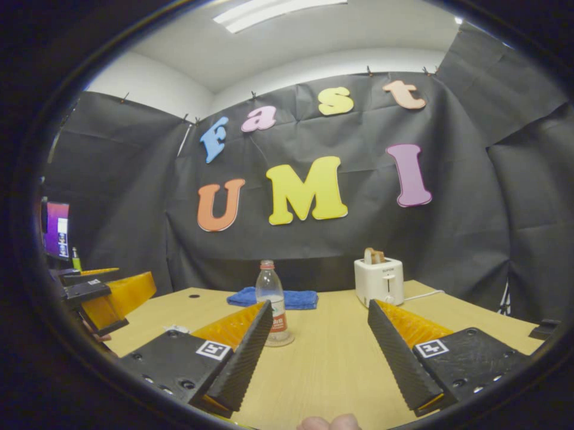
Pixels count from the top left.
The point at 375,134 is at a depth of 714 mm.
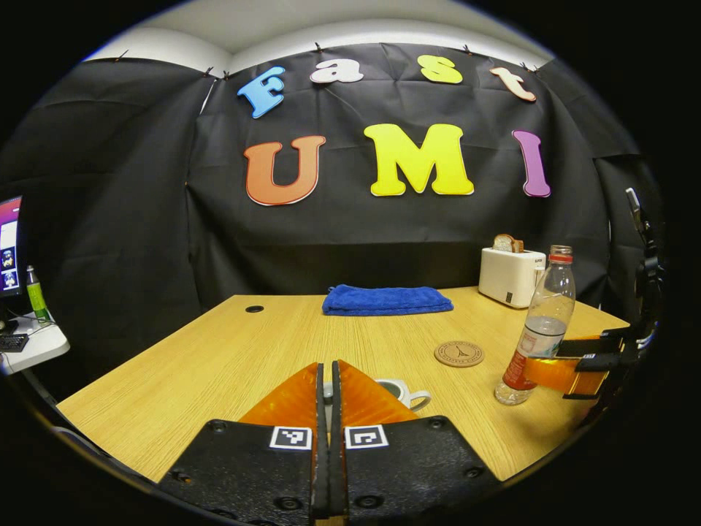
The point at 147,180 is at a depth of 508 mm.
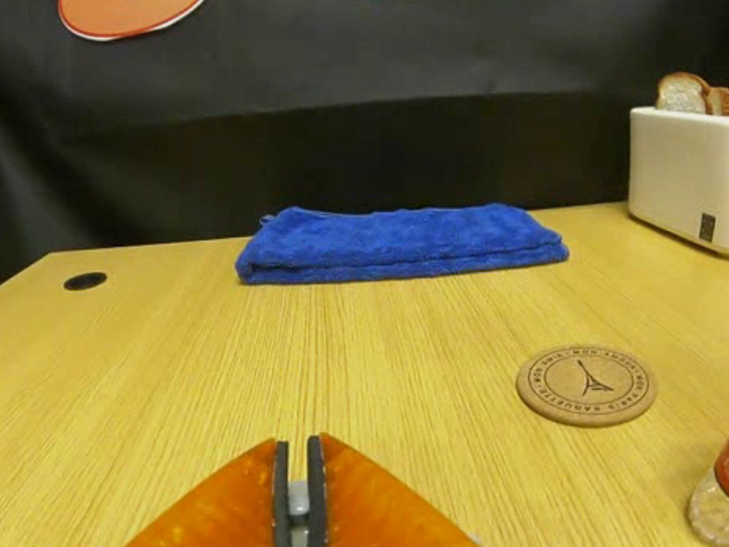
The point at 643,214 is at a depth of 537 mm.
